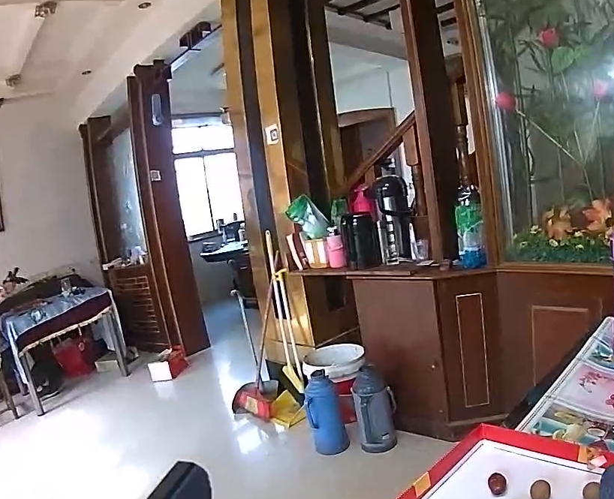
Q: For this image, determine the depth of point (x=194, y=48). Reply in plain English.
A: Point (x=194, y=48) lies at roughly 3.13m from the camera.
Q: ok so point (x=106, y=217) and point (x=598, y=278), which one is further away from the camera in this shot
Reply in plain English.
A: Between point (x=598, y=278) and point (x=106, y=217), the one that lies farther from the camera is point (x=106, y=217).
Q: between point (x=609, y=189) and point (x=481, y=259) which is further from camera
Reply in plain English.
A: Of the pair point (x=609, y=189) and point (x=481, y=259), the one farther out is point (x=481, y=259).
Q: Taking 3m as the threshold, is point (x=471, y=216) beyond it from the camera?
A: No
Q: Point (x=468, y=267) — depth? Reply in plain English.
A: Point (x=468, y=267) lies at roughly 1.69m from the camera.
Q: How far is it from point (x=471, y=216) over to point (x=609, y=189)? Reply in plain English.
A: The vector from point (x=471, y=216) to point (x=609, y=189) has a length of 0.53m.
